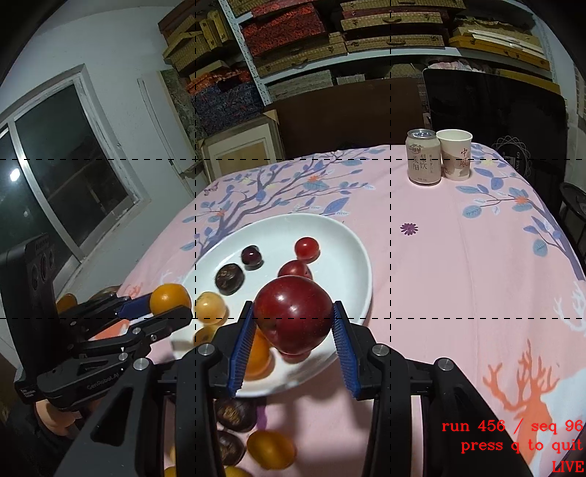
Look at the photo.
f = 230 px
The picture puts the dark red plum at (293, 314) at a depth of 9.9 centimeters.
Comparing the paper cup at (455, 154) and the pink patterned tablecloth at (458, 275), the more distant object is the paper cup.
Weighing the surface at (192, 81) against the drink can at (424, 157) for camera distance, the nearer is the drink can at (424, 157).
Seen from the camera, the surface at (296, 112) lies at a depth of 113.0 centimeters.
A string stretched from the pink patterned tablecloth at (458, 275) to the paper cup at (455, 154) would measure 23.0 centimeters.
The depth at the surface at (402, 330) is 19.2 centimeters.
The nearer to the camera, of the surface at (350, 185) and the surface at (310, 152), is the surface at (350, 185).
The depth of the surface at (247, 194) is 53.3 centimeters.
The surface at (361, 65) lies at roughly 89.0 centimeters from the camera.
